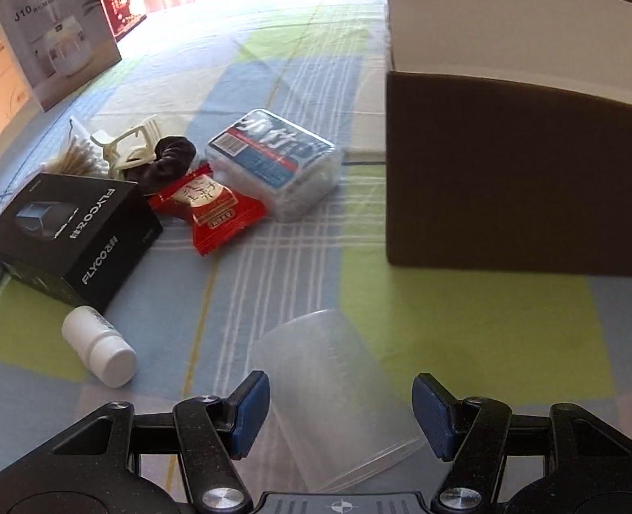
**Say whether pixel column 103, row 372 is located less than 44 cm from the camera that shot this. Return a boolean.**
True

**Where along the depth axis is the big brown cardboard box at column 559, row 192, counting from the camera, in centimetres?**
About 15.6 cm.

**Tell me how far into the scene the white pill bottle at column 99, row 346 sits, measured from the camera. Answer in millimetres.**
About 187 mm.

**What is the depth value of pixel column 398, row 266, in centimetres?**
About 22.5 cm.

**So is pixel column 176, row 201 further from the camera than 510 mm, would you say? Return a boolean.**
False

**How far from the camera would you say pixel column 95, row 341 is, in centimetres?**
About 18.8 cm.

